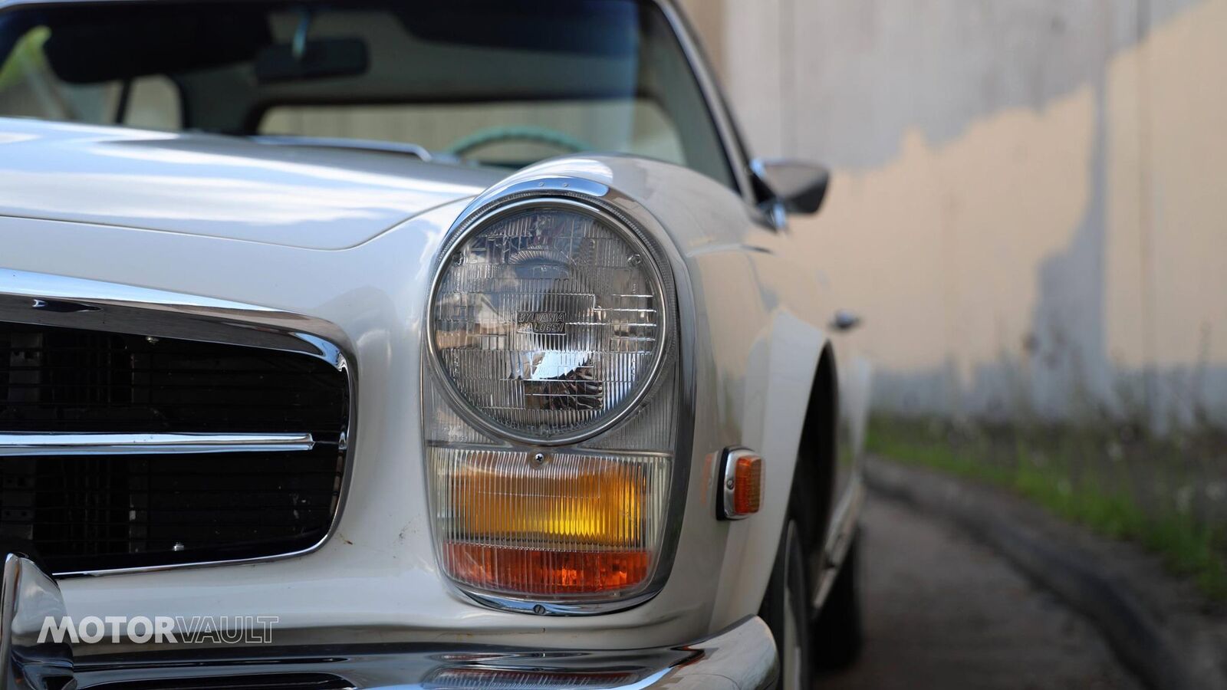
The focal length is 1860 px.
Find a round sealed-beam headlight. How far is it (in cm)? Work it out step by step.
Position in the image: (547, 320)
Opposite edges: (496, 435), (601, 209)
Size in the image = sqrt((601 - 496)**2 + (435 - 209)**2) = 249 px
Real size ~ 17.9 cm
Depth = focal length * real size / size in the image = 1860 * 17.9 / 249 = 133.7 cm
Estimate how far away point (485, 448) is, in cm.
132.3
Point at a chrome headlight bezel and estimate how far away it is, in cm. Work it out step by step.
Position in the image: (627, 236)
Opposite edges: (519, 442), (586, 197)
Size in the image = sqrt((586 - 519)**2 + (442 - 197)**2) = 254 px
Real size ~ 18.3 cm
Depth = focal length * real size / size in the image = 1860 * 18.3 / 254 = 134.0 cm
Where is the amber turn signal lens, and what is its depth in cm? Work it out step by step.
Position in the image: (549, 520)
Opposite edges: (435, 516), (662, 526)
Size in the image = sqrt((662 - 435)**2 + (526 - 516)**2) = 227 px
Real size ~ 16.0 cm
Depth = focal length * real size / size in the image = 1860 * 16.0 / 227 = 131.1 cm
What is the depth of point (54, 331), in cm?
135.4
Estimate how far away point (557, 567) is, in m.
1.31
